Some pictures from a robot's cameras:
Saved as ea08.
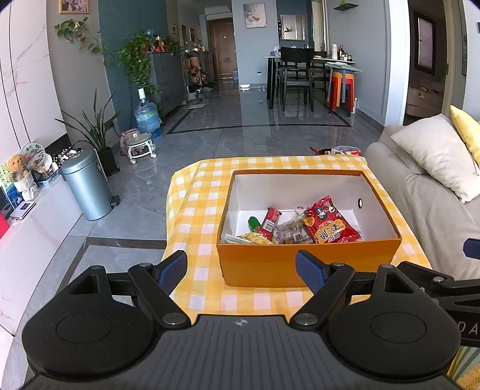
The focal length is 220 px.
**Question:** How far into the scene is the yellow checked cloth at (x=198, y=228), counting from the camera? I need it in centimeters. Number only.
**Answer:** 51.5

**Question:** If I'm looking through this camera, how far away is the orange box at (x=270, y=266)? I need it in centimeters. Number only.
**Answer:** 33.6

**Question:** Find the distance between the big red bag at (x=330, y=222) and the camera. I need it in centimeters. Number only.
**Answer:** 42.6

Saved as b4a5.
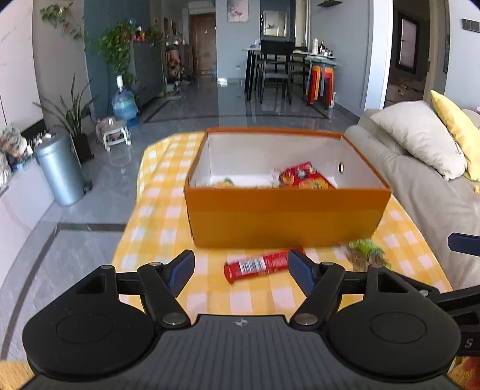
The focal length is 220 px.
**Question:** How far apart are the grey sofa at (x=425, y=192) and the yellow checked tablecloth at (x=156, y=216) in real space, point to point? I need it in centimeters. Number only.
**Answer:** 73.7

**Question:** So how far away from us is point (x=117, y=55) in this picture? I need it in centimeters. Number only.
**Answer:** 185.1

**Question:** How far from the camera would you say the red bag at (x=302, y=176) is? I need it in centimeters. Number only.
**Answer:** 41.6

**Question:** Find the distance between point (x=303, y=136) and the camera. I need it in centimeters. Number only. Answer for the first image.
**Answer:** 202.8

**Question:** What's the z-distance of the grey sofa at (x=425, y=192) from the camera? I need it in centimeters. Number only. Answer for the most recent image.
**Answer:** 51.5

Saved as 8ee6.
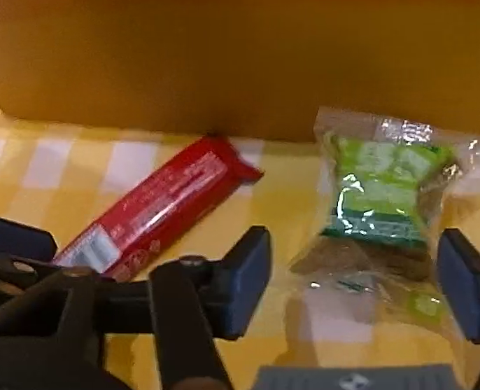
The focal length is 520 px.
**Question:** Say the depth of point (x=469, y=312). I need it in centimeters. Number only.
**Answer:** 9.4

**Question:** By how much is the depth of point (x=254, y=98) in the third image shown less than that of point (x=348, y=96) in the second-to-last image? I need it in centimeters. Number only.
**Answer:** 211.3

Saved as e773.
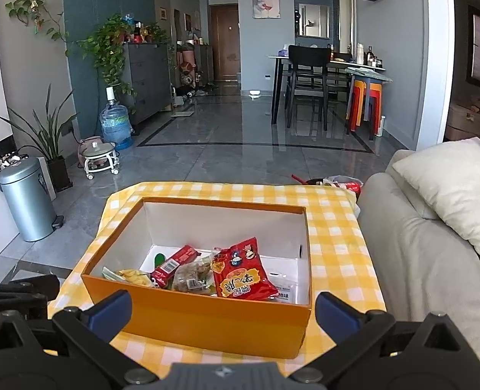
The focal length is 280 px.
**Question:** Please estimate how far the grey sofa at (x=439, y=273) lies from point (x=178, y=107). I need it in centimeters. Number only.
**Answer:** 390.6

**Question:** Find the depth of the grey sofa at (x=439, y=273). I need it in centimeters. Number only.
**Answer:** 50.4

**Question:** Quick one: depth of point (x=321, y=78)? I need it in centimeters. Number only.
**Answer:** 305.9

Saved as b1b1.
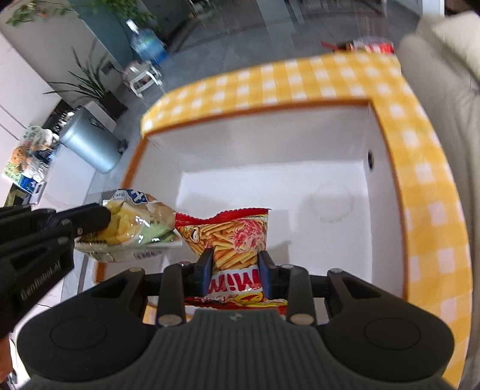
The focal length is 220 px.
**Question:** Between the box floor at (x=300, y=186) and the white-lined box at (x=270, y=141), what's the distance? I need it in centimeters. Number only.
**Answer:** 7.4

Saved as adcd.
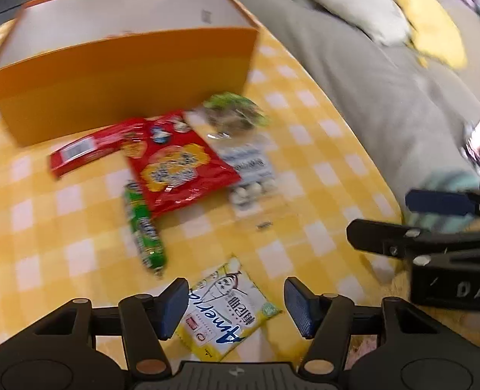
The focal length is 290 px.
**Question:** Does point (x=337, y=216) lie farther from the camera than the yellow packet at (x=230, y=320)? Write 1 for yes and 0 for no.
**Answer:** 1

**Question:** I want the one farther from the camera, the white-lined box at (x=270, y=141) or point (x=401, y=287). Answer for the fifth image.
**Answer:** white-lined box at (x=270, y=141)

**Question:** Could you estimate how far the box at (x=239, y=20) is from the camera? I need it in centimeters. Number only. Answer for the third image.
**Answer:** 18.7

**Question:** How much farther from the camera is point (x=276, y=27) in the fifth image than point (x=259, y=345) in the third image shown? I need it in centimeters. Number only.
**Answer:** 124.6

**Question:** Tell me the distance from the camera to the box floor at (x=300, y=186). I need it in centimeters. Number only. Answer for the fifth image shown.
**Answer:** 29.6

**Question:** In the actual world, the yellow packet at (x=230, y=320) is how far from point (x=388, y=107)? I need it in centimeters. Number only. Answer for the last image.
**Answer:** 51.5

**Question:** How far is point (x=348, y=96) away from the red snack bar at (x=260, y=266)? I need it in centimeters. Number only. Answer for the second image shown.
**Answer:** 278.5

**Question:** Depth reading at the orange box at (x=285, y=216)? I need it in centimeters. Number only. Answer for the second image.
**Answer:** 30.0

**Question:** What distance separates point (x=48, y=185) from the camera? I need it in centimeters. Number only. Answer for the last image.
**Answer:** 25.6

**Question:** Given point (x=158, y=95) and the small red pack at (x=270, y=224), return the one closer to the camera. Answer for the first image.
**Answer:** small red pack at (x=270, y=224)

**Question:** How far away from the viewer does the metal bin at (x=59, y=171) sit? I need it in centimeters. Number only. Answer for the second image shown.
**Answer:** 95.6

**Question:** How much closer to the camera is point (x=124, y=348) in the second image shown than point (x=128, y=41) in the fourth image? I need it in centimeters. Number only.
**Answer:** 247.3

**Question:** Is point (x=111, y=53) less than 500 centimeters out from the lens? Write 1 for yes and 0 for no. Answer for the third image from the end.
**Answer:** 1

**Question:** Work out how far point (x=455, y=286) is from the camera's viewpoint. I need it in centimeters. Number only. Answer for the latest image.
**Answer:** 7.6

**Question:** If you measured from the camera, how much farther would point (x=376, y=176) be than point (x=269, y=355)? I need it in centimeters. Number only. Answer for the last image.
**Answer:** 13.9

